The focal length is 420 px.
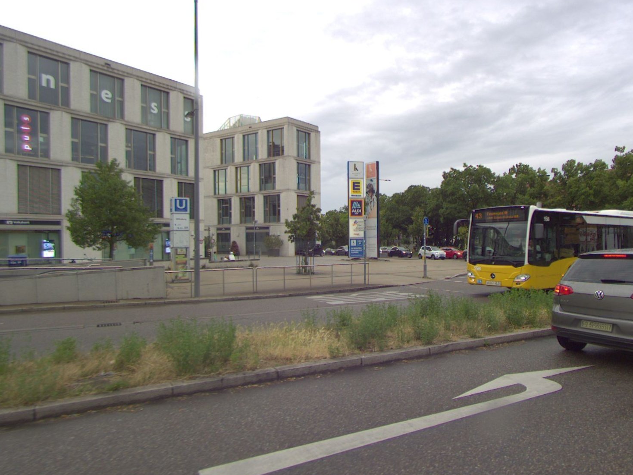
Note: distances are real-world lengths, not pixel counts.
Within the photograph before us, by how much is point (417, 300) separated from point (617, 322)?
392cm

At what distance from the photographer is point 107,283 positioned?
13.1 meters

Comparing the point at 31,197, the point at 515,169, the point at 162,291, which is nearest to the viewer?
the point at 162,291

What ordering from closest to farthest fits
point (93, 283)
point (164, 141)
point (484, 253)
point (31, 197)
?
point (93, 283), point (484, 253), point (31, 197), point (164, 141)

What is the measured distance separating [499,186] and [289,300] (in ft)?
190

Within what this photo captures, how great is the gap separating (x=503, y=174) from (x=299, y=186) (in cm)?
3189

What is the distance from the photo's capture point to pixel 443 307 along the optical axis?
7.74 m

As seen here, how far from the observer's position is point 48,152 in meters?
32.5

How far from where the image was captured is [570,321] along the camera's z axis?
5.21m

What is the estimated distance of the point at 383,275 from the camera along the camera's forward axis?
21193 mm

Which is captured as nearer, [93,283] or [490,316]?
[490,316]

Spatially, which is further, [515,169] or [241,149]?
[515,169]

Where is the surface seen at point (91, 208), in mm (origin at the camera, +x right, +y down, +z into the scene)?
(-12771, -1607, 24680)

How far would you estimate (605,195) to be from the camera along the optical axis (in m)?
56.3

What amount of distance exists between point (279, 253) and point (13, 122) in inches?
1074

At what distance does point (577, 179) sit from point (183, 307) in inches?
2855

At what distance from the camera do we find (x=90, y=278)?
42.2 feet

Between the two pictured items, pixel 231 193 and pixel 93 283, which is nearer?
pixel 93 283

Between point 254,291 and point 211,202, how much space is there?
154ft

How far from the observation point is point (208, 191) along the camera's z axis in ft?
196

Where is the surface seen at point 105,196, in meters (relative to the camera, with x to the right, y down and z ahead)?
(-11.96, -2.24, 24.63)

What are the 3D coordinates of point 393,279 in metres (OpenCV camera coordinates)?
(3.57, 1.87, 19.40)

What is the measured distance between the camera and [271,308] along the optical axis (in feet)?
36.9
